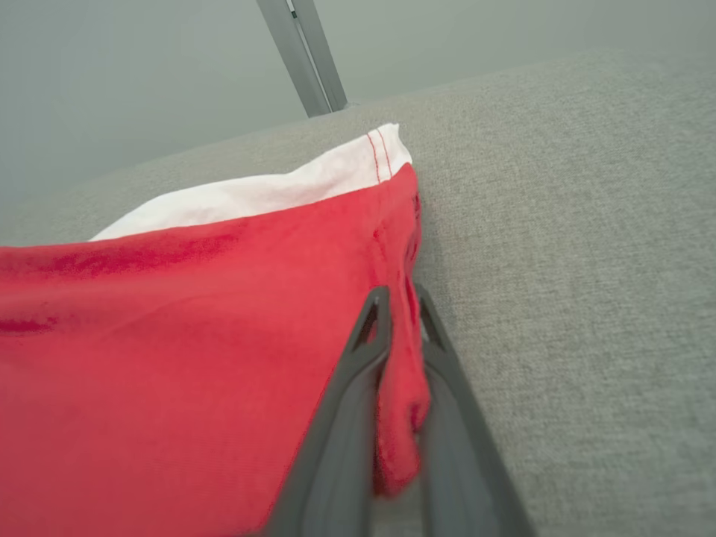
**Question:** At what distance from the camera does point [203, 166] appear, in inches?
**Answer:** Estimated at 11.5 in.

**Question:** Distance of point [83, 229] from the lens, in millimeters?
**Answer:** Its depth is about 271 mm.

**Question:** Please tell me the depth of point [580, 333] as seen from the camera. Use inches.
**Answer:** I'd estimate 4.4 in.

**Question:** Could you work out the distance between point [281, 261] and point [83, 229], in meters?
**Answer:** Straight line: 0.204 m.

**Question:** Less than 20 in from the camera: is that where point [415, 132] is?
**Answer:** yes

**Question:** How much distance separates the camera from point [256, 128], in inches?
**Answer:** I'd estimate 25.7 in.

